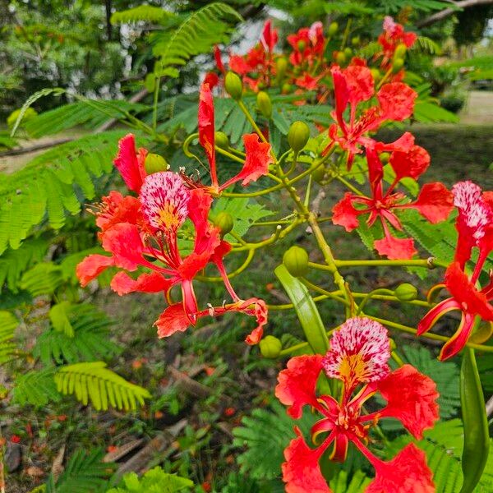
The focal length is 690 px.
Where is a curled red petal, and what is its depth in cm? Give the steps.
Pixel: (410, 399)
Endpoints: (393, 371), (426, 429)
Size in pixels = sqrt((426 - 393)**2 + (429 - 371)**2) = 67 px
Physical size ~ 3.9 cm
Depth = focal length * physical size / size in pixels = 690 * 3.9 / 67 = 40.2 cm
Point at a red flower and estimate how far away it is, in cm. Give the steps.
Pixel: (347, 415)
Endpoints: (339, 328), (374, 492)
Size in pixels = sqrt((374 - 339)**2 + (492 - 328)**2) = 168 px
Physical size ~ 10.0 cm
Depth = focal length * physical size / size in pixels = 690 * 10.0 / 168 = 41.1 cm
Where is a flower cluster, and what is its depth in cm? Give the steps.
Pixel: (163, 224)
Endpoints: (158, 333), (205, 86)
Size in pixels = sqrt((205 - 158)**2 + (333 - 86)**2) = 251 px
Physical size ~ 16.3 cm
Depth = focal length * physical size / size in pixels = 690 * 16.3 / 251 = 44.8 cm
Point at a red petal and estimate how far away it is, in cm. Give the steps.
Pixel: (207, 128)
Endpoints: (203, 84), (213, 186)
Size in pixels = sqrt((213 - 203)**2 + (186 - 84)**2) = 102 px
Physical size ~ 7.0 cm
Depth = focal length * physical size / size in pixels = 690 * 7.0 / 102 = 47.4 cm
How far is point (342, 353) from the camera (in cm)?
40.9
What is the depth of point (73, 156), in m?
0.681
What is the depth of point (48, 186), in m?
0.648
